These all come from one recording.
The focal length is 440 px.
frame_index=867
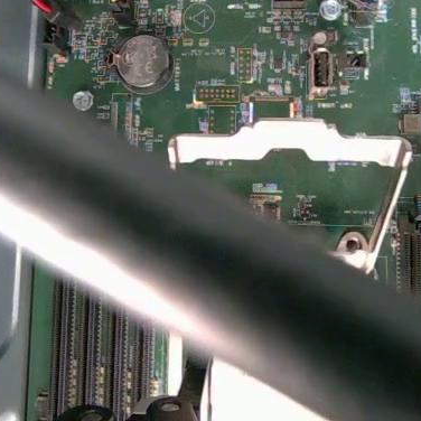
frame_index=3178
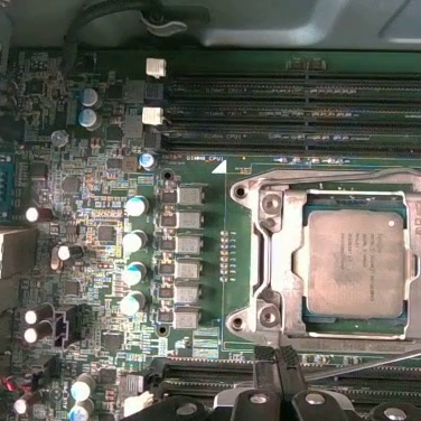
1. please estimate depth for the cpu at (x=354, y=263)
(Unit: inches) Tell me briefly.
Around 7.0 in.
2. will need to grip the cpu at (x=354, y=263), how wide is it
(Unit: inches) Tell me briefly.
The cpu at (x=354, y=263): about 1.7 in.
